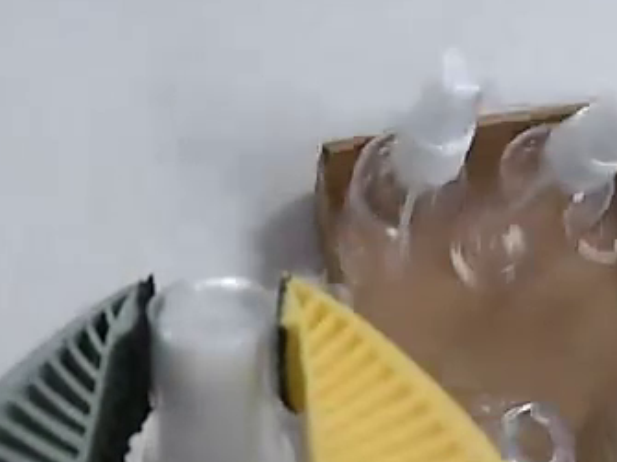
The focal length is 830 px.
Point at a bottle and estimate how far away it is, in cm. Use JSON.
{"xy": [557, 170], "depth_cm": 30.6}
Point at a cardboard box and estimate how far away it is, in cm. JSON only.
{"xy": [586, 332], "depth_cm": 36.9}
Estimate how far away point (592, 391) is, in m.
0.359
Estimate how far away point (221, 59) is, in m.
0.424
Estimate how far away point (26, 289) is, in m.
0.378
